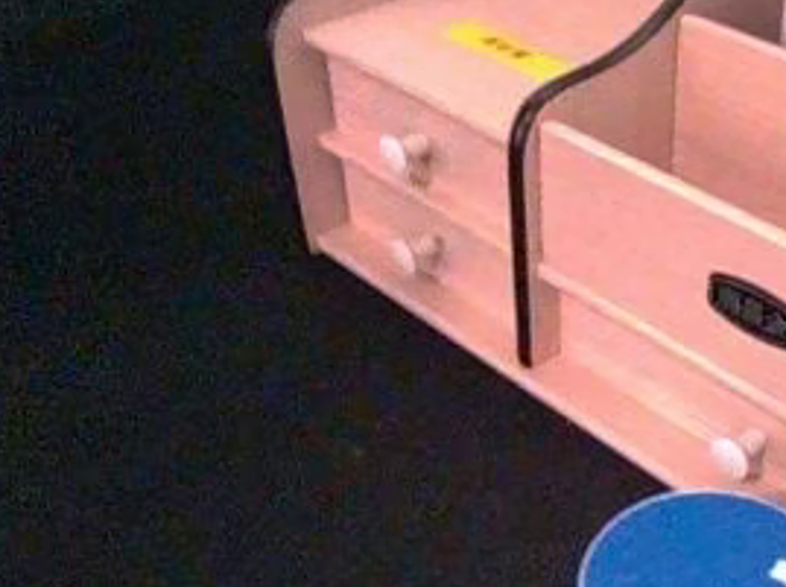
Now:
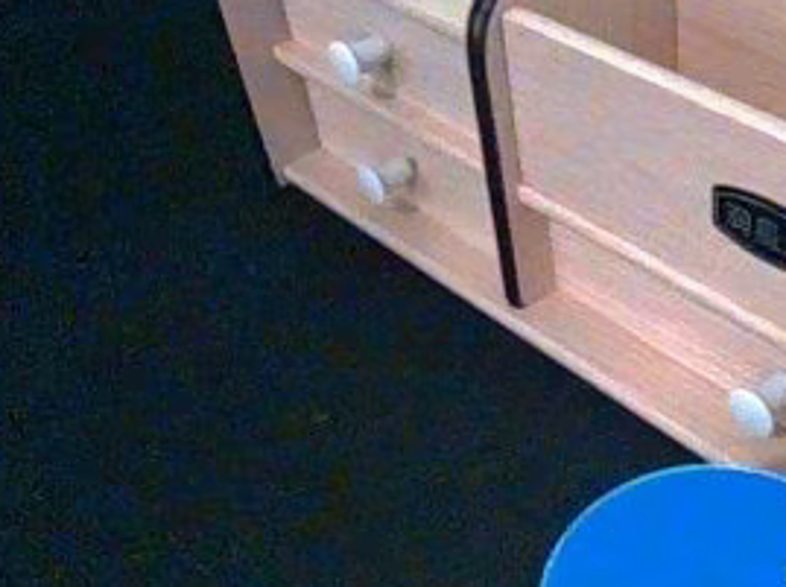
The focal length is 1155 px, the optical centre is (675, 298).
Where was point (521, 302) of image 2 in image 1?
[531, 362]
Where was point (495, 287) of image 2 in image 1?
[507, 349]
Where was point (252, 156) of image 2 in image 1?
[289, 226]
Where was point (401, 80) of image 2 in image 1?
[438, 171]
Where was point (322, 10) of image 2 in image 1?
[370, 107]
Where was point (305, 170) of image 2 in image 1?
[336, 241]
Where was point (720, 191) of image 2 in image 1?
[715, 277]
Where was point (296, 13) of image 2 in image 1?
[344, 108]
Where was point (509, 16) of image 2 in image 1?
[545, 126]
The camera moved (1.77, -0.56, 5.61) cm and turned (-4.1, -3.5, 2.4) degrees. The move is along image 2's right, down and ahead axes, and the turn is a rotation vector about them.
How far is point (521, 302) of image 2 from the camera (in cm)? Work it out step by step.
In image 1: (531, 362)
Lens distortion: small
With the camera's turn undone = (531, 362) rotated by (4.1, 3.5, -2.4) degrees = (603, 284)
Shift in x = 603 - 521 = 82 px
Pixels from centre = 603 - 675 = -72 px
Depth = (focal length * move right - pixels from centre * move ahead) / shift = (1155 * 1.77 - (-72) * 5.61) / 82 = (2044.35 - (-403.92)) / 82 = 2448.27 / 82 = 29.9 cm
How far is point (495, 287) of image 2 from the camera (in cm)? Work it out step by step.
In image 1: (507, 349)
Lens distortion: small
With the camera's turn undone = (507, 349) rotated by (4.1, 3.5, -2.4) degrees = (579, 272)
Shift in x = 579 - 495 = 84 px
Pixels from centre = 579 - 675 = -96 px
Depth = (focal length * move right - pixels from centre * move ahead) / shift = (1155 * 1.77 - (-96) * 5.61) / 84 = (2044.35 - (-538.56)) / 84 = 2582.91 / 84 = 30.7 cm
